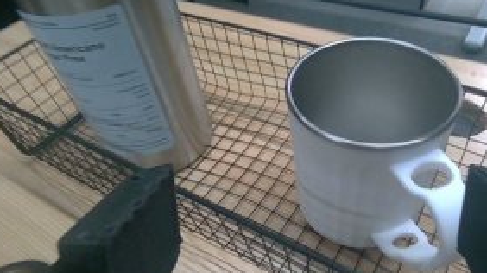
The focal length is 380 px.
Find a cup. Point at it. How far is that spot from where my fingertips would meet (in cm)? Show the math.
Where the fingertips would meet: at (315, 185), depth ≈ 11.2 cm
Cup: at (373, 90), depth ≈ 23.3 cm
Forward = object depth − fingertip depth = 23.3 − 11.2 = 12.1 cm
Right of the fingertips ≈ 4.6 cm
Down from the fingertips ≈ -5.2 cm
Total distance = √(forward² + right² + down²) = √(12.1² + 4.6² + (-5.2)²) = 14.0 cm
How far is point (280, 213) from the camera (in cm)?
26.3
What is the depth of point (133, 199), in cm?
7.5
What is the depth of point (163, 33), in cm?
22.6
